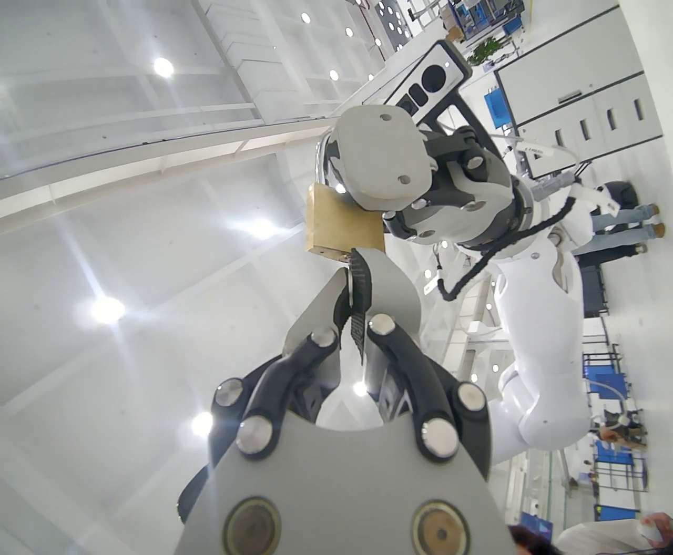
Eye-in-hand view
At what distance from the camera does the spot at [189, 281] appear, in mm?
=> 2708 mm
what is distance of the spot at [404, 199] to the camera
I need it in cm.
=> 11.5 cm
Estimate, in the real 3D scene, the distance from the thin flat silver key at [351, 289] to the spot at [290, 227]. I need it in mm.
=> 3686 mm
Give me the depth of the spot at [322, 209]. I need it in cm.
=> 11.8 cm
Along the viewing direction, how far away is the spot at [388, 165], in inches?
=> 4.6 in
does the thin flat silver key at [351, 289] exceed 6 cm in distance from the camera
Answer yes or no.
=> yes
